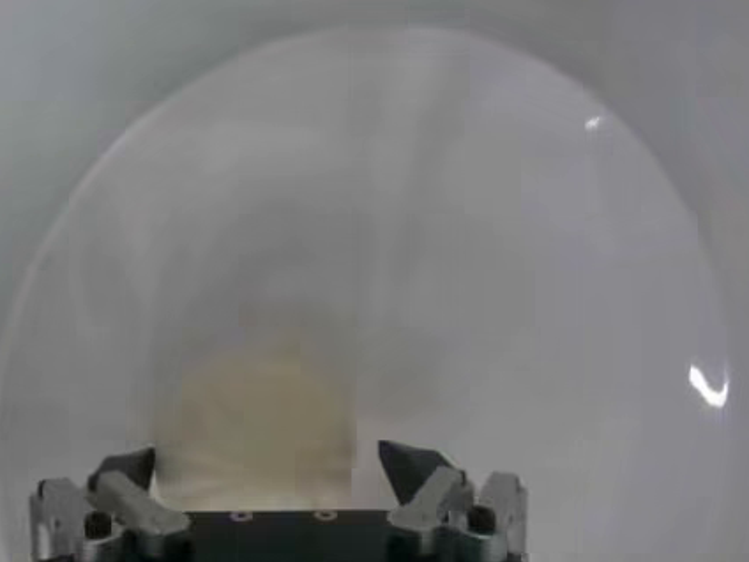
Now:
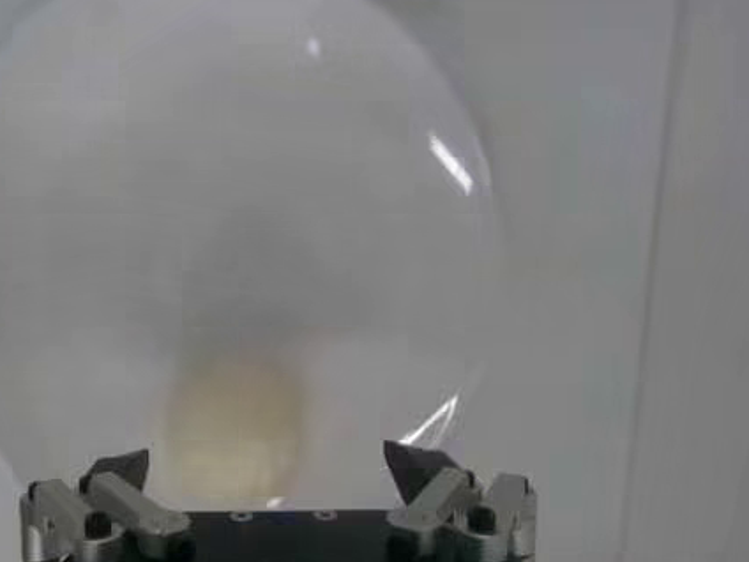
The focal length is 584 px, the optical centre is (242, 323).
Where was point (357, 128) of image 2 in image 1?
[536, 238]
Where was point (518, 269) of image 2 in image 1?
[734, 403]
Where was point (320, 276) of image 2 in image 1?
[484, 431]
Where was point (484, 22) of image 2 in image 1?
[694, 84]
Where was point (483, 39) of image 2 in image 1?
[691, 108]
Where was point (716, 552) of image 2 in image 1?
out of view
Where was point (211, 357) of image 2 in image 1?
hidden
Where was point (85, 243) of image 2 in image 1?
[187, 407]
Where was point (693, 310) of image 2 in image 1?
out of view
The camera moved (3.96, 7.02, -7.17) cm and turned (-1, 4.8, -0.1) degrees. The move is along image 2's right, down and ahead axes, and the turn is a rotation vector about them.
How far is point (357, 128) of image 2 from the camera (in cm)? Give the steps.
Match in image 1: (536, 238)
Lens distortion: small
Corrected for the turn = (536, 238) rotated by (1, -4.8, 0.1) degrees = (478, 231)
Parallax in x = 478 - 357 = 121 px
Pixels from centre = 478 - 242 = 236 px
Depth = (focal length * move right - pixels from centre * move ahead) / parallax = (584 * 3.96 - 236 * (-7.17)) / 121 = (2312.64 - (-1692.12)) / 121 = 4004.76 / 121 = 33.1 cm
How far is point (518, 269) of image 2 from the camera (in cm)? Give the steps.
Match in image 1: (734, 403)
Lens distortion: small
Corrected for the turn = (734, 403) rotated by (1, -4.8, 0.1) degrees = (655, 389)
Parallax in x = 655 - 518 = 137 px
Pixels from centre = 655 - 242 = 413 px
Depth = (focal length * move right - pixels from centre * move ahead) / parallax = (584 * 3.96 - 413 * (-7.17)) / 137 = (2312.64 - (-2961.21)) / 137 = 5273.85 / 137 = 38.5 cm
